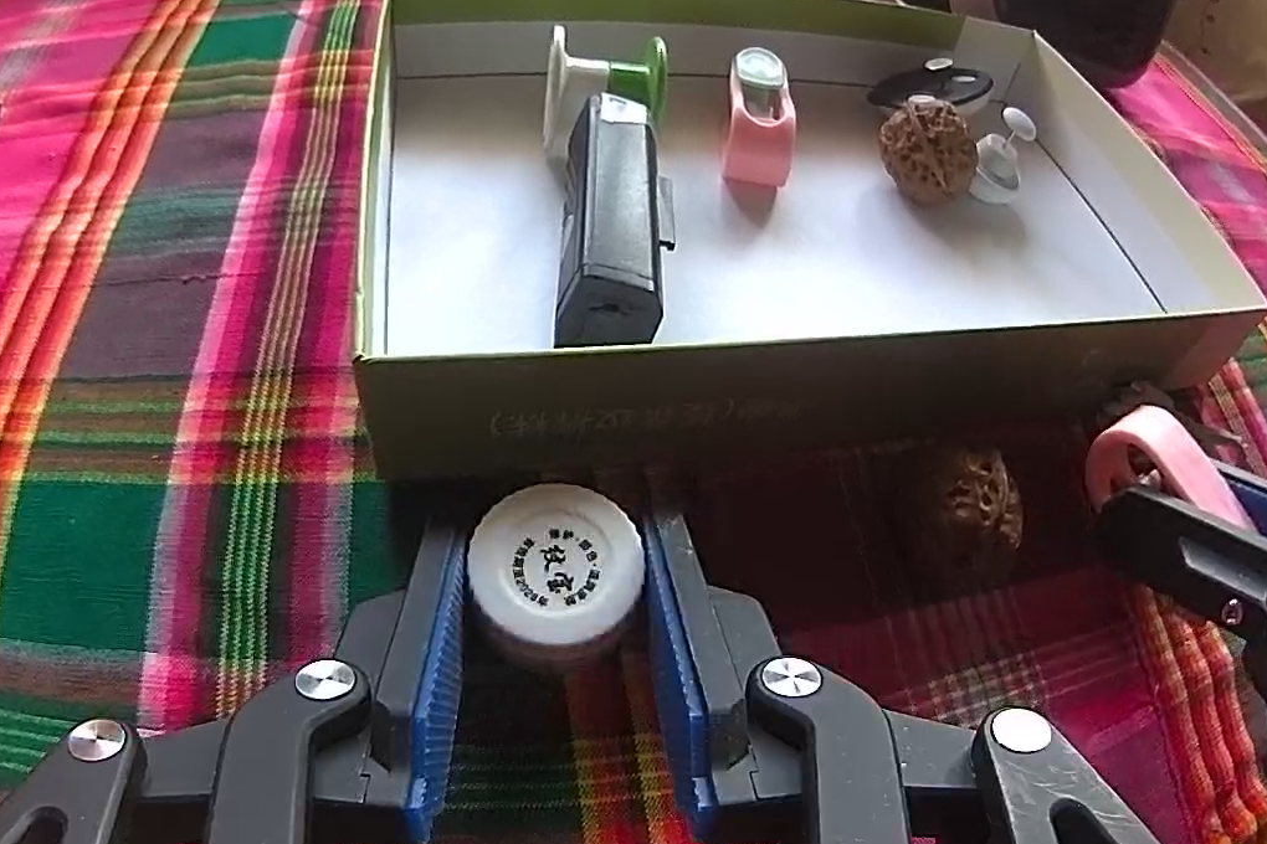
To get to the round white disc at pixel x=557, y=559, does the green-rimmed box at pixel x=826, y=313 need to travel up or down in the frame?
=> down
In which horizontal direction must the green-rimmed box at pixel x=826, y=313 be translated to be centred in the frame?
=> left
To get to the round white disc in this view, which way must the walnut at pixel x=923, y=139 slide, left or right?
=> left
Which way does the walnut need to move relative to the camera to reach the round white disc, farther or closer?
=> closer
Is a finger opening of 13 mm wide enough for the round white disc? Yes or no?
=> No.
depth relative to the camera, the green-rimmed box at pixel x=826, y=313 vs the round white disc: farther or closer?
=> farther
